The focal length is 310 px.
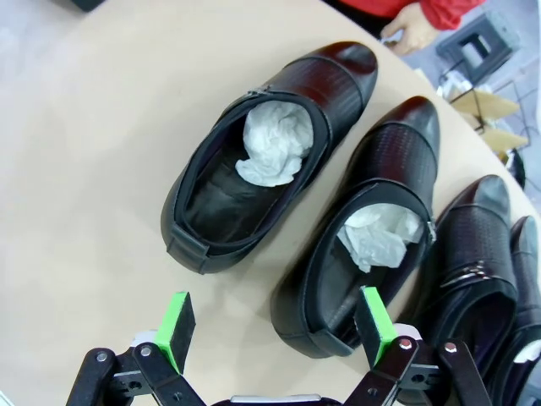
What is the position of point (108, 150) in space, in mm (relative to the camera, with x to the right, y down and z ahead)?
(-151, -56, 257)

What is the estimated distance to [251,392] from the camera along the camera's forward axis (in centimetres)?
24.6

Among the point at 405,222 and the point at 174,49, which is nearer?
the point at 405,222

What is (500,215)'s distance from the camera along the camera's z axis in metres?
0.272

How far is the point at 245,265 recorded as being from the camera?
263 mm

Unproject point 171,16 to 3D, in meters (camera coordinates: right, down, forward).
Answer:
(-0.112, -0.219, 0.287)

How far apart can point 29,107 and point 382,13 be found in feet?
1.942

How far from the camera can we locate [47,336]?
0.725 ft

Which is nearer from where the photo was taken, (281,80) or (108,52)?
(281,80)

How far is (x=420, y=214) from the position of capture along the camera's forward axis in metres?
0.195

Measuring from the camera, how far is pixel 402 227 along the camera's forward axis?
20.8 cm

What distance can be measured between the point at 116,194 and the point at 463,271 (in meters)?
0.315

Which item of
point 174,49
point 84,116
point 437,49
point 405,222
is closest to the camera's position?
point 405,222

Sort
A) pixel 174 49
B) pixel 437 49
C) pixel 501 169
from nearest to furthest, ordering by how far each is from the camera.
pixel 174 49 < pixel 501 169 < pixel 437 49

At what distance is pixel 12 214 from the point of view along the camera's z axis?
9.08 inches

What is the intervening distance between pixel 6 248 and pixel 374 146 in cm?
36.8

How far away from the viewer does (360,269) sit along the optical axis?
0.240m

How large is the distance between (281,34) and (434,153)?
0.207 m

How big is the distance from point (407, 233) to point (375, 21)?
50.9 cm

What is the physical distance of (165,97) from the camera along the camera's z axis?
273mm

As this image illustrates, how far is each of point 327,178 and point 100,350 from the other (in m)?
0.243

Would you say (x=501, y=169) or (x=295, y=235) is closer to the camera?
(x=295, y=235)

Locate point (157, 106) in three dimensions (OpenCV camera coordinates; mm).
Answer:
(-108, -99, 271)
